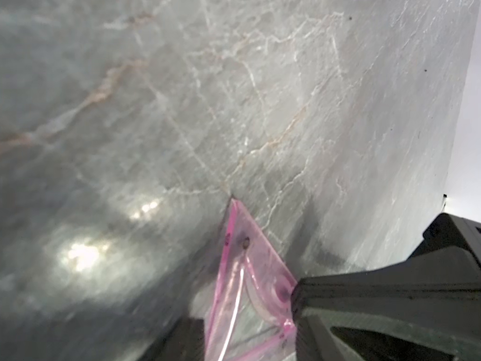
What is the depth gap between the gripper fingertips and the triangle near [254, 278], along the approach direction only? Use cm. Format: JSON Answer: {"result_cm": 2.3}
